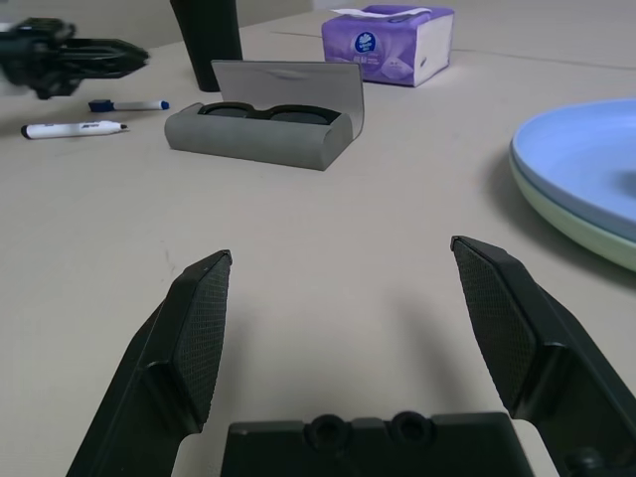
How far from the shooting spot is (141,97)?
49.3cm

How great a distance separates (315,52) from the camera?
0.601 m

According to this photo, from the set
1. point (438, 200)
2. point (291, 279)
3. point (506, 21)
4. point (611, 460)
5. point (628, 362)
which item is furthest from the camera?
point (506, 21)

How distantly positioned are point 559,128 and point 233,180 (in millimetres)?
235

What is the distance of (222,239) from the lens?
0.775 ft

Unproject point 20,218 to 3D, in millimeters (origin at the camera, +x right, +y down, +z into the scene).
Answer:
(-215, -15, 282)

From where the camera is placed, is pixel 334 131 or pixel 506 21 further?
pixel 506 21

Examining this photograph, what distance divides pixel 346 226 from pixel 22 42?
339mm

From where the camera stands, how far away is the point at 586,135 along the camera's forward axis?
0.269 m

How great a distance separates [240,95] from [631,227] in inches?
13.11

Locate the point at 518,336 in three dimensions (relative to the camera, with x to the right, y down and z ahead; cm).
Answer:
(4.6, 2.2, 8.6)

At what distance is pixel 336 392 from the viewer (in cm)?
14.9

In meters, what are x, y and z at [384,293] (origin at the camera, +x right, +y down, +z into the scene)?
(0.034, 0.027, 0.188)

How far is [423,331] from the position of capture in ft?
0.550

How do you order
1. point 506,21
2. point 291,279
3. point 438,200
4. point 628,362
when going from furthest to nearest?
point 506,21 > point 438,200 > point 291,279 > point 628,362

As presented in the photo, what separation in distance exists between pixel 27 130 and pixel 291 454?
47.6 centimetres

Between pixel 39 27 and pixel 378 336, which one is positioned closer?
pixel 378 336

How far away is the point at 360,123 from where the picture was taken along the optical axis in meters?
0.342

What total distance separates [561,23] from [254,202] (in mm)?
608

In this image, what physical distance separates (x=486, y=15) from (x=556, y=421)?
2.614ft

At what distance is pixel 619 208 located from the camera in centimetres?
21.5

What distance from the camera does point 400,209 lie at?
0.799ft

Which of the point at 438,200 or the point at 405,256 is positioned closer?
the point at 405,256
